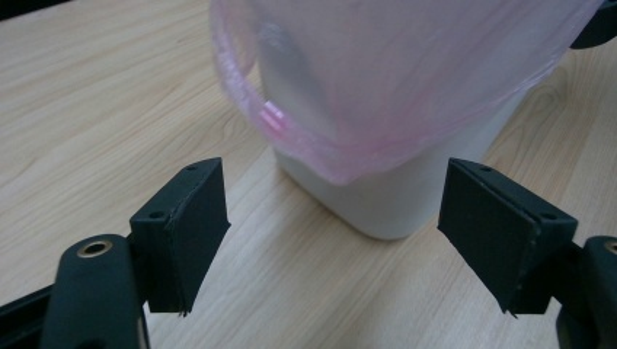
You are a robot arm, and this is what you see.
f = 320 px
1. Could you estimate how far the spot at pixel <134, 250> is from the camera? Report lengths in cm.
7.3 centimetres
2. How far does the camera sit from the spot at pixel <175, 239>? Report lengths in cm.
7.2 centimetres
3. The spot at pixel <210, 137> nearer to the lens than the spot at pixel <381, 329>? (Y/N)
N
